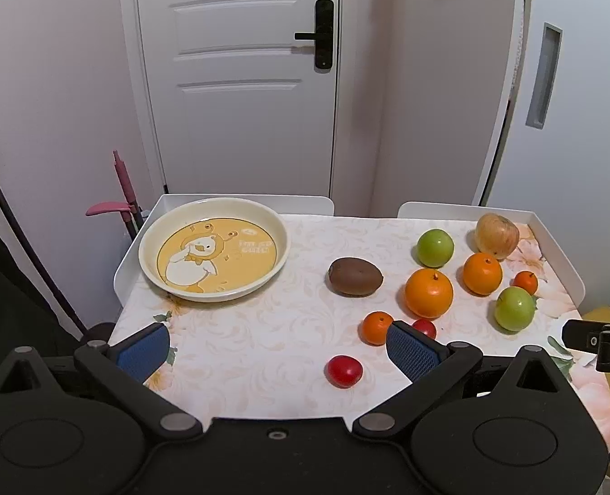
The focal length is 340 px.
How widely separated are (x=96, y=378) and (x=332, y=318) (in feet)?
1.06

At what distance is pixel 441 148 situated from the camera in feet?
2.39

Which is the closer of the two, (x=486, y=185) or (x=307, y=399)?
(x=307, y=399)

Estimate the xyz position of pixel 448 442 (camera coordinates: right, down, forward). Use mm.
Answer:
(28, 37, 52)

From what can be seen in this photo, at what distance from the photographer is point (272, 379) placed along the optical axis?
317mm

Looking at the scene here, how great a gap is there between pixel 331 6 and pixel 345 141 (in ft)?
1.83

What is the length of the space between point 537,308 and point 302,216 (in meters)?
0.38

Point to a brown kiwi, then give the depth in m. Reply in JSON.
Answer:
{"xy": [355, 277], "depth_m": 0.390}

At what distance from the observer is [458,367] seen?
0.269 ft

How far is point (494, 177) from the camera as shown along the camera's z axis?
1.831ft

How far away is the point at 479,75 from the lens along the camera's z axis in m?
0.51

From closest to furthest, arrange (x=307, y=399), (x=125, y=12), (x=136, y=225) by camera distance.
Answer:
1. (x=307, y=399)
2. (x=136, y=225)
3. (x=125, y=12)

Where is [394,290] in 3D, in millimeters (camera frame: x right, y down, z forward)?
(114, 55, 416)

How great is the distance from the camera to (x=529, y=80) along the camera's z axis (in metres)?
0.43

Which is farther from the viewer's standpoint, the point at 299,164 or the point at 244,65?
the point at 299,164

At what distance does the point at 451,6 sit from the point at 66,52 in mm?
1024

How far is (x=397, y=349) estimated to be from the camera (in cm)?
13.2

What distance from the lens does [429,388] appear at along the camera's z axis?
73mm
